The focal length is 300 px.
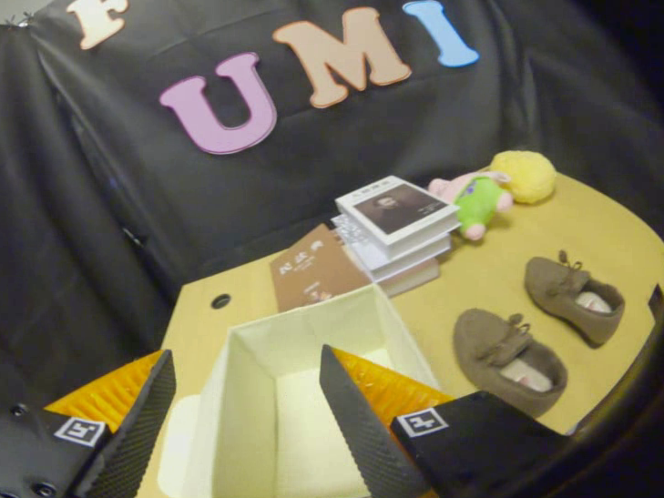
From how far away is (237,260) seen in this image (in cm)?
106.1

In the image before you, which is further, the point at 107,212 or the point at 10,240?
the point at 107,212

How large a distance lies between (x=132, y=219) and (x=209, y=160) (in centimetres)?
39.3

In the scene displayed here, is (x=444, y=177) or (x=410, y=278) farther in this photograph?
(x=444, y=177)

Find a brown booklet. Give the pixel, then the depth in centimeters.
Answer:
(314, 269), 61.5 centimeters

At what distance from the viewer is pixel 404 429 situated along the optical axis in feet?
0.24

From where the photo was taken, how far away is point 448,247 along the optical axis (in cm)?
56.4

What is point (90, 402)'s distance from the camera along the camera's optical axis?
2.59 inches

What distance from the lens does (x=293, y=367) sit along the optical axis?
1.437 ft

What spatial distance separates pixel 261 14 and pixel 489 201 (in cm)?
87.7

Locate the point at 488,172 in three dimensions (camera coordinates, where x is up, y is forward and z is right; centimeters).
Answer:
(20.6, 66.0, 41.1)

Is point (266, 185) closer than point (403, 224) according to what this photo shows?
No

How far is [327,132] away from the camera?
0.87 meters

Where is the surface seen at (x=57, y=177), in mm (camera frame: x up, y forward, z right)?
(276, 654, -890)

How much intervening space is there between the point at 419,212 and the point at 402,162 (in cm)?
44.2

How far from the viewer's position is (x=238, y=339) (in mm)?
376

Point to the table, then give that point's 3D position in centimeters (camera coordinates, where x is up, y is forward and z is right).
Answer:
(478,280), at (-6.9, 51.6, 28.2)

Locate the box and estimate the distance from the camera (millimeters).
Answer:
(296, 390), 415 millimeters

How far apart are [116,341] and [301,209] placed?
85.9 cm

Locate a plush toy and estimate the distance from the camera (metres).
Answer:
(492, 194), 0.572 metres

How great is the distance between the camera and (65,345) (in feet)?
1.99
